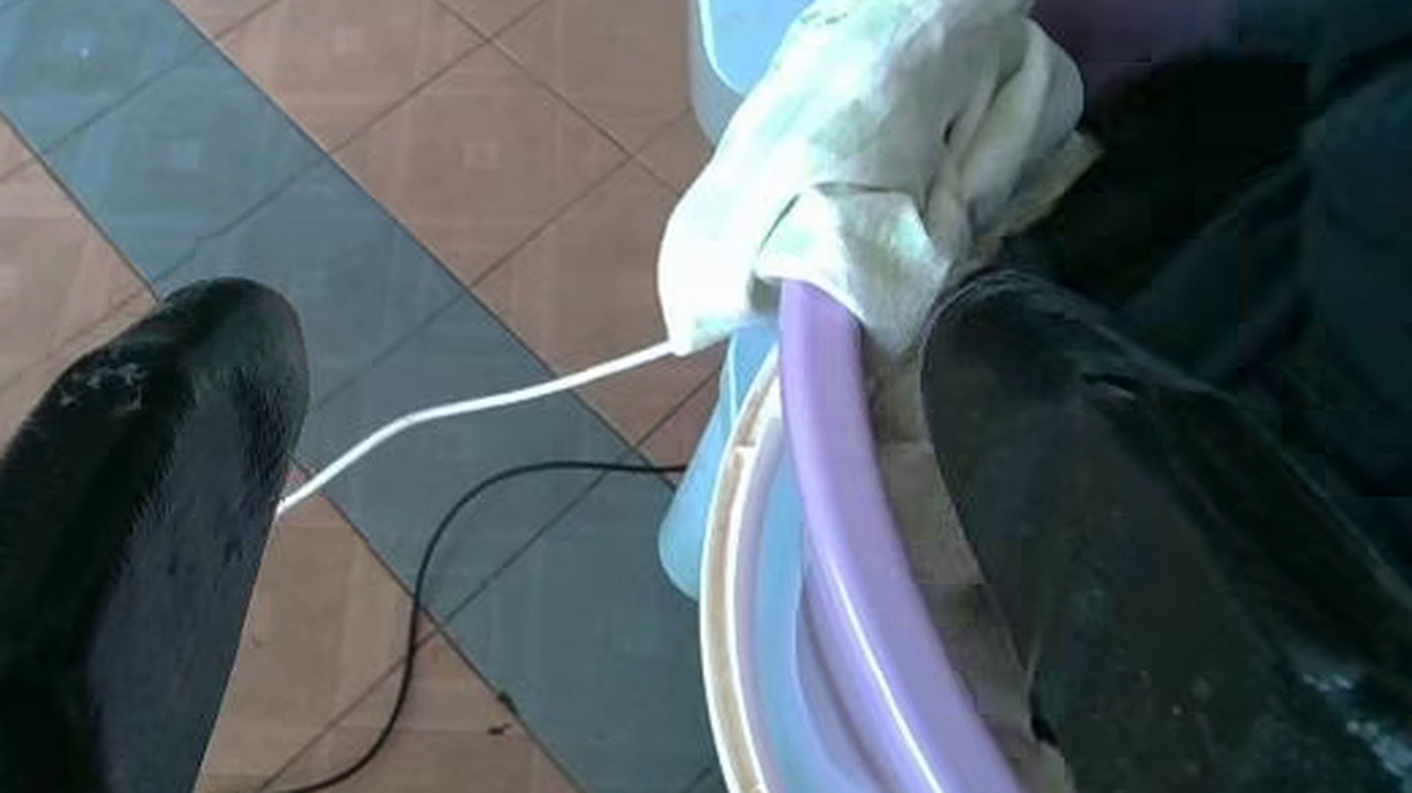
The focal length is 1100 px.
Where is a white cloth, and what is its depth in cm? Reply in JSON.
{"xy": [913, 109], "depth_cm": 24.1}
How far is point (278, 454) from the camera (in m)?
0.10
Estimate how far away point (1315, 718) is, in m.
0.06
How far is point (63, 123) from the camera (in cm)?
103.2
